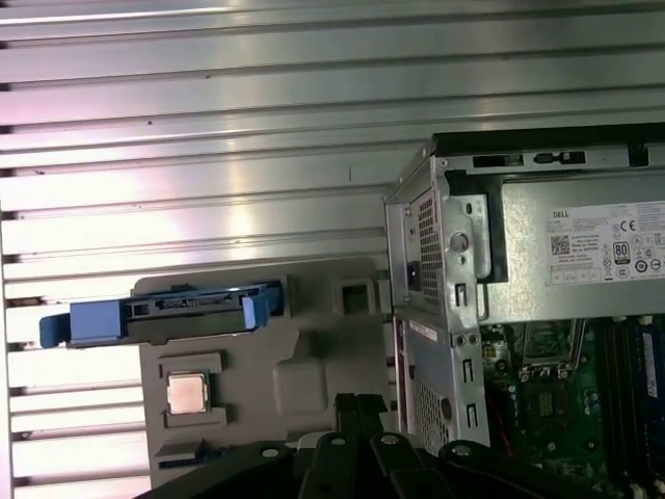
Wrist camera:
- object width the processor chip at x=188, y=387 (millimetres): 34
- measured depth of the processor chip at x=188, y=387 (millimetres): 352
